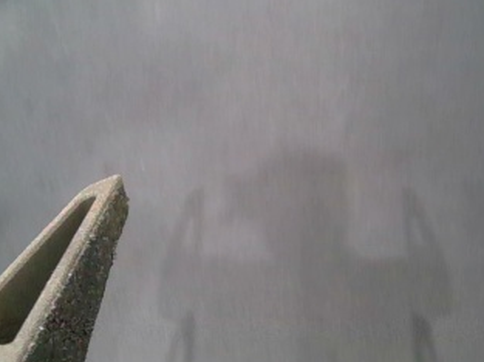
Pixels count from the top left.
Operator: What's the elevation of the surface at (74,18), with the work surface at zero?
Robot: around 0 mm
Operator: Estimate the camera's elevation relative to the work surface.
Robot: around 225 mm
